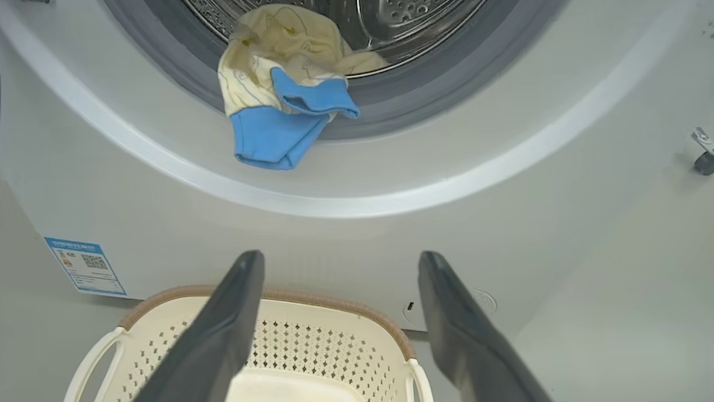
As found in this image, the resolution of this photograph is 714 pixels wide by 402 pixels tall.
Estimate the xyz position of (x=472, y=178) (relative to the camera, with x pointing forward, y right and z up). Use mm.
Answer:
(352, 99, 19)

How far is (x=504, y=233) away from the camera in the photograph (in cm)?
38.9

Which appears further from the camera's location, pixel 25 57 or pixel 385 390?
pixel 385 390

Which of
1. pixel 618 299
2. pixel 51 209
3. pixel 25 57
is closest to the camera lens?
pixel 25 57

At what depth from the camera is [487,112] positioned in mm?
320

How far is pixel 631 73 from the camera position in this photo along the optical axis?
0.910ft

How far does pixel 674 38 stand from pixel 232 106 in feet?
0.983

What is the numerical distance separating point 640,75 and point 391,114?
171 millimetres

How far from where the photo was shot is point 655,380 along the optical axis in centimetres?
55.2

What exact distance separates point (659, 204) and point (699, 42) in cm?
70.7

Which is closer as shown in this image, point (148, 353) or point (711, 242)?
point (148, 353)

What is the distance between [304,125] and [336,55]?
0.142 metres

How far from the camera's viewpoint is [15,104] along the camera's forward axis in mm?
303

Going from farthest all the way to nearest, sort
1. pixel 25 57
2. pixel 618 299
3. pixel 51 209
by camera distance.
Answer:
1. pixel 618 299
2. pixel 51 209
3. pixel 25 57

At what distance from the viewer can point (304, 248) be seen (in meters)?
0.417

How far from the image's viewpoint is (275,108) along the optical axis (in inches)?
11.91

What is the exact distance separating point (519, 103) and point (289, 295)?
0.910 feet

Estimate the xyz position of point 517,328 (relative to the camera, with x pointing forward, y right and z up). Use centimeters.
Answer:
(51.4, 20.0, -16.1)

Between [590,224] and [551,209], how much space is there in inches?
1.80

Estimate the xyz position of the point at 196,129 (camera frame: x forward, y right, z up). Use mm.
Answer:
(338, -138, 61)

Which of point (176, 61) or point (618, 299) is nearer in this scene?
point (176, 61)

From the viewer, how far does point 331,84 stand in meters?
0.319

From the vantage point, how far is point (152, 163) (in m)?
0.344
